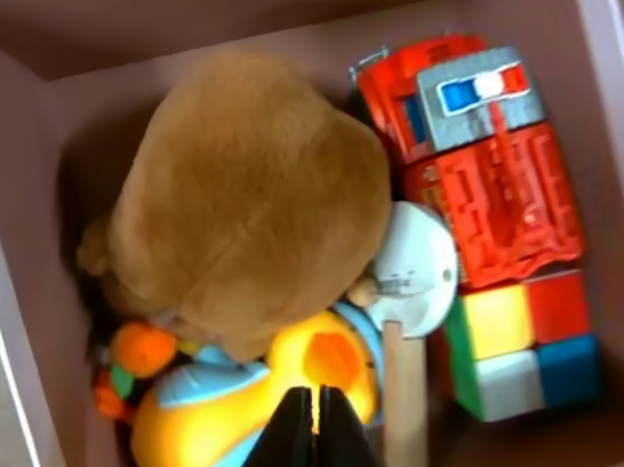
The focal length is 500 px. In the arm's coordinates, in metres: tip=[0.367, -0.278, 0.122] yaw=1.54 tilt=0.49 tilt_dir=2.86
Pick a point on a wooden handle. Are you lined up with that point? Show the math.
Wooden handle: pixel (404, 412)
Spot straight below the gripper: (286, 333)
Offset right in the image: about 0.042 m
Offset up in the image: about -0.027 m
Image right, in the arm's axes = (cos(yaw), sin(yaw)) = (cos(1.54), sin(1.54)) = (0.031, 1.000)
Image up, in the arm's axes = (-sin(yaw), cos(yaw)) = (-1.000, 0.031)
Move = offset right * image right + offset up * image up = 0.042 * (0.031, 1.000) + (-0.027) * (-1.000, 0.031) = (0.028, 0.041) m
New position = tip + move = (0.367, -0.278) + (0.028, 0.041) = (0.395, -0.237) m
Length of the move = sqrt(0.028^2 + 0.041^2) = 0.050 m
Lined up (within 0.02 m)? 0.050 >= 0.02, so no
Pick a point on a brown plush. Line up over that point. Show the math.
Brown plush: pixel (251, 205)
Spot straight below the gripper: (286, 333)
Offset right in the image: about -0.012 m
Offset up in the image: about 0.044 m
Image right, in the arm's axes = (cos(yaw), sin(yaw)) = (cos(1.54), sin(1.54)) = (0.031, 1.000)
Image up, in the arm's axes = (-sin(yaw), cos(yaw)) = (-1.000, 0.031)
Move = offset right * image right + offset up * image up = -0.012 * (0.031, 1.000) + 0.044 * (-1.000, 0.031) = (-0.044, -0.011) m
New position = tip + move = (0.367, -0.278) + (-0.044, -0.011) = (0.323, -0.289) m
Length of the move = sqrt((-0.044)^2 + (-0.011)^2) = 0.045 m
Lined up already (within 0.02 m)? 0.045 >= 0.02, so no
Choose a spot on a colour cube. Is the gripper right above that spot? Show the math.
Colour cube: pixel (520, 347)
Spot straight below the gripper: (286, 333)
Offset right in the image: about 0.084 m
Offset up in the image: about -0.004 m
Image right, in the arm's axes = (cos(yaw), sin(yaw)) = (cos(1.54), sin(1.54)) = (0.031, 1.000)
Image up, in the arm's axes = (-sin(yaw), cos(yaw)) = (-1.000, 0.031)
Move = offset right * image right + offset up * image up = 0.084 * (0.031, 1.000) + (-0.004) * (-1.000, 0.031) = (0.007, 0.084) m
New position = tip + move = (0.367, -0.278) + (0.007, 0.084) = (0.374, -0.194) m
Length of the move = sqrt(0.007^2 + 0.084^2) = 0.084 m
Lined up (within 0.02 m)? 0.084 >= 0.02, so no
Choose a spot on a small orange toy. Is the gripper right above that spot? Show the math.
Small orange toy: pixel (137, 347)
Spot straight below the gripper: (286, 333)
Offset right in the image: about -0.052 m
Offset up in the image: about -0.005 m
Image right, in the arm's axes = (cos(yaw), sin(yaw)) = (cos(1.54), sin(1.54)) = (0.031, 1.000)
Image up, in the arm's axes = (-sin(yaw), cos(yaw)) = (-1.000, 0.031)
Move = offset right * image right + offset up * image up = -0.052 * (0.031, 1.000) + (-0.005) * (-1.000, 0.031) = (0.003, -0.052) m
New position = tip + move = (0.367, -0.278) + (0.003, -0.052) = (0.370, -0.330) m
Length of the move = sqrt(0.003^2 + (-0.052)^2) = 0.052 m
Lined up (within 0.02 m)? 0.052 >= 0.02, so no
